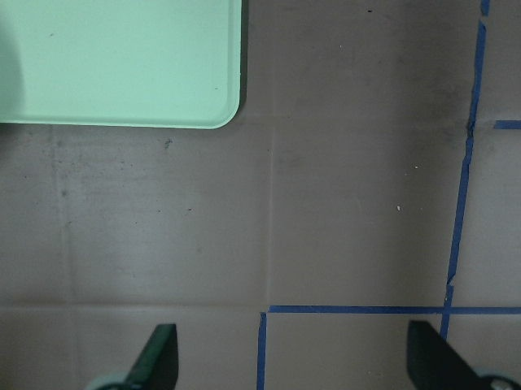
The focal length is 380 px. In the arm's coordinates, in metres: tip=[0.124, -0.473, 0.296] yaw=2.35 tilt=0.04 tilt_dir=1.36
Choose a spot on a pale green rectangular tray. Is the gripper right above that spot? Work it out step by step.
Pale green rectangular tray: at (118, 62)
Spot straight below the gripper: (268, 211)
Offset right in the image ≈ -0.162 m
Offset up in the image ≈ 0.172 m
Image right, in the arm's axes = (cos(yaw), sin(yaw)) = (cos(2.35), sin(2.35)) = (-0.703, 0.711)
Image up, in the arm's axes = (-sin(yaw), cos(yaw)) = (-0.711, -0.703)
Move = offset right · image right + offset up · image up = -0.162 · (-0.703, 0.711) + 0.172 · (-0.711, -0.703) = (-0.008, -0.236) m
Goal = tip + move = (0.124, -0.473) + (-0.008, -0.236) = (0.116, -0.709) m
Length of the move = √((-0.008)² + (-0.236)²) = 0.236 m
Lined up (within 0.02 m)? 0.236 ≥ 0.02, so no
